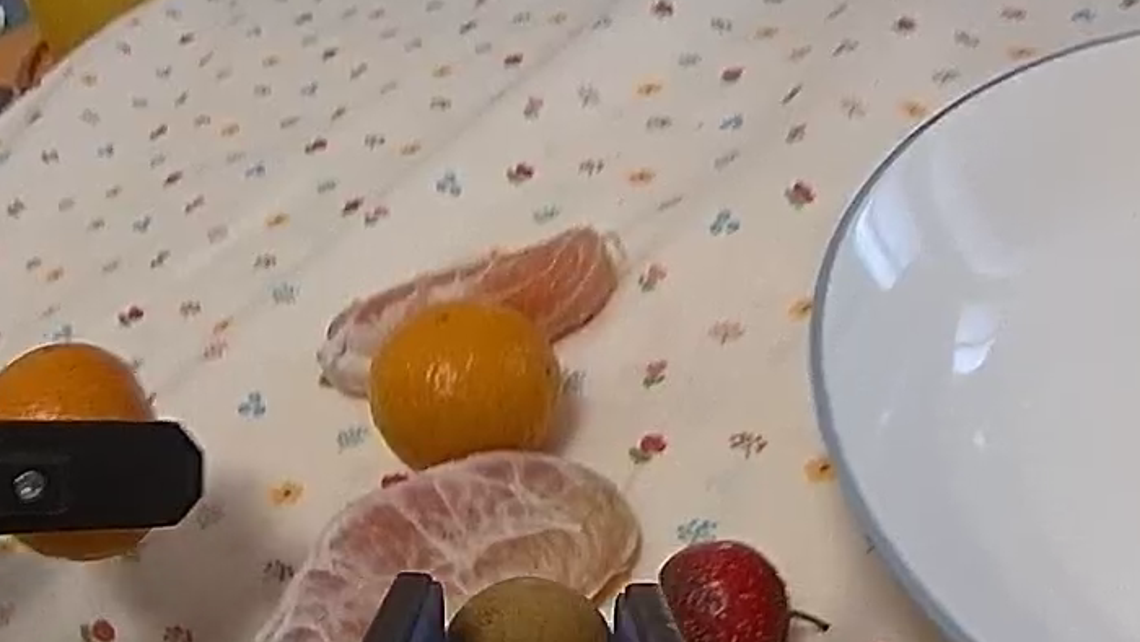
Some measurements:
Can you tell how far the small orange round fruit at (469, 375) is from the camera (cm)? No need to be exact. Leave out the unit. 24
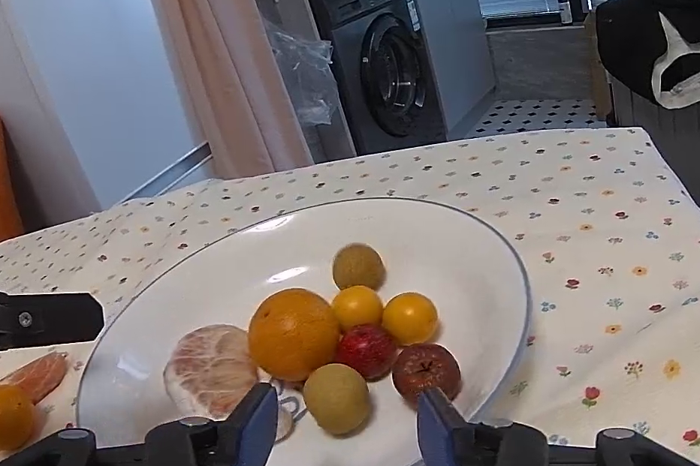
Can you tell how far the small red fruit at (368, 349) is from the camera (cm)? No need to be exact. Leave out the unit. 23
